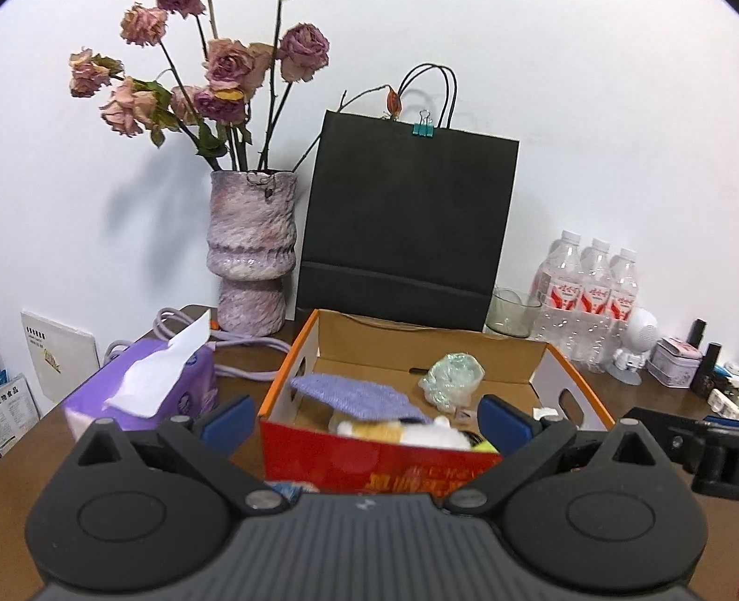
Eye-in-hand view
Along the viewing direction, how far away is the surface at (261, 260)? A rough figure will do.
18 in.

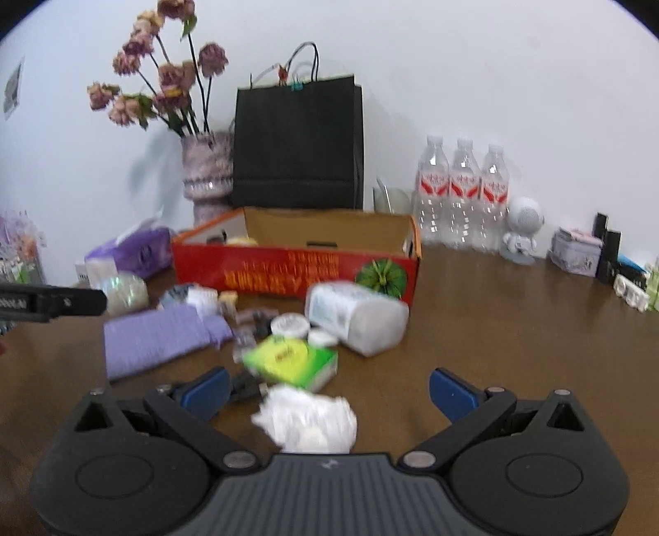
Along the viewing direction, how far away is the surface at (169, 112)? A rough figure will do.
20 in.

